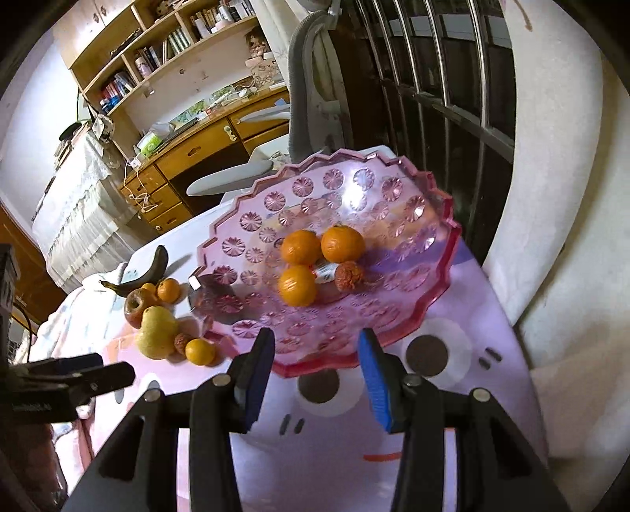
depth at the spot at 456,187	45.2 centimeters
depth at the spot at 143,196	110.6 centimeters
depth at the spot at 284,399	20.8 centimeters
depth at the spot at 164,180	108.1 centimeters
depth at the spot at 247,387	7.1 centimeters
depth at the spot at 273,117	83.7 centimeters
